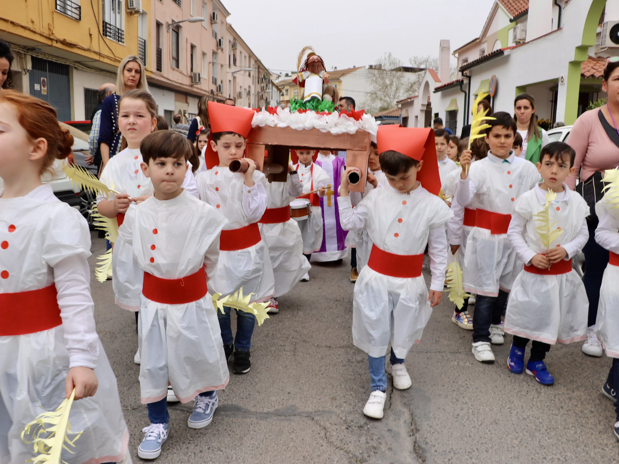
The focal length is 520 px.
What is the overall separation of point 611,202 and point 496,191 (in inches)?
46.7

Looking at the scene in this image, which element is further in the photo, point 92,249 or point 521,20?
point 521,20

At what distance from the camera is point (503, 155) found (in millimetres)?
4155

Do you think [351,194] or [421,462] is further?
[351,194]

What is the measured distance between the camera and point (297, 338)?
14.2 feet

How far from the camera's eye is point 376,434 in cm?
293

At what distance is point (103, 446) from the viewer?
197 centimetres

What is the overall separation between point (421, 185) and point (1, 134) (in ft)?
7.74

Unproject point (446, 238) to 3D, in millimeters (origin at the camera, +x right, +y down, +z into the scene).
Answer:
(856, 38, 3309)

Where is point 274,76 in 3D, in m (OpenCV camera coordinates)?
(-4.89, -21.85, 73.54)

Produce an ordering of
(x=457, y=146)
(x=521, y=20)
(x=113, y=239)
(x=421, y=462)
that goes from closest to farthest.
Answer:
(x=421, y=462) → (x=113, y=239) → (x=457, y=146) → (x=521, y=20)

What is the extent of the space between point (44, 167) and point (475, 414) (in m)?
2.65

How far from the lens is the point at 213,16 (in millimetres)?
34370

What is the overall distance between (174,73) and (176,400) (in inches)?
988

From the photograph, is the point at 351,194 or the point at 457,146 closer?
the point at 351,194

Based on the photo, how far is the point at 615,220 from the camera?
3104 mm

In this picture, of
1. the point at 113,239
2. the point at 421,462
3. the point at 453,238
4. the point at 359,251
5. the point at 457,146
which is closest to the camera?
the point at 421,462

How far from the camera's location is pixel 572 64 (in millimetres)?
13612

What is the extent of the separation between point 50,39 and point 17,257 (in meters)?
14.1

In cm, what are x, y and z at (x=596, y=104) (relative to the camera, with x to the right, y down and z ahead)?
(629, -281, 1164)

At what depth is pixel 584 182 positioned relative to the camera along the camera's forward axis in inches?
156

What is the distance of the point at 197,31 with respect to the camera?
99.7ft

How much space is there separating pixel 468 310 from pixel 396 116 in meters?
38.2
